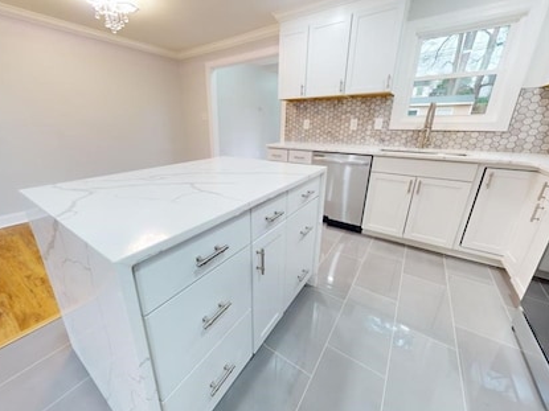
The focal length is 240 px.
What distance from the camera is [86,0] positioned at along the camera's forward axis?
1.95m

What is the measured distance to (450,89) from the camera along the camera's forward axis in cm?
238

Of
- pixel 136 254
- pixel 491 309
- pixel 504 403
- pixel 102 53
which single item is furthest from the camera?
pixel 102 53

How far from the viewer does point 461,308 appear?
5.50 feet

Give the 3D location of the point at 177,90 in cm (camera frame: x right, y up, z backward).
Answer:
(-172, 200, -389)

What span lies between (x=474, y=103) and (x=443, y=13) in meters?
0.84

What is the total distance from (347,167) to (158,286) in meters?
2.16

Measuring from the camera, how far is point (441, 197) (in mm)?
2135

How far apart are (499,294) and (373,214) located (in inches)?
39.1

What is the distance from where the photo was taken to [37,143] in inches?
98.7

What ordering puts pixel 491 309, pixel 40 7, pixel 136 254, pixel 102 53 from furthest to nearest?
pixel 102 53
pixel 40 7
pixel 491 309
pixel 136 254

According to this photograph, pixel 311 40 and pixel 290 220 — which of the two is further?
pixel 311 40

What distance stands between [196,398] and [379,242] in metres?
2.07

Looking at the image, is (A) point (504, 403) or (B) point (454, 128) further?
(B) point (454, 128)

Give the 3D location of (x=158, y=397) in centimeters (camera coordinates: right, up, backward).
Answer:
(-34, -55, -68)

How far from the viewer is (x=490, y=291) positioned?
6.09 ft

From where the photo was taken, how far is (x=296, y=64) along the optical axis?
8.49 ft

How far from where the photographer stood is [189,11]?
2.32m

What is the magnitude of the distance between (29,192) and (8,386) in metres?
0.90

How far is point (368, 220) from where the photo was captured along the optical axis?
8.12 ft

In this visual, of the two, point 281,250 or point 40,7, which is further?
point 40,7

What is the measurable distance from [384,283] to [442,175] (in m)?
1.01

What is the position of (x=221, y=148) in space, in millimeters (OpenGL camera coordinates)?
(-1118, 1151, -4616)
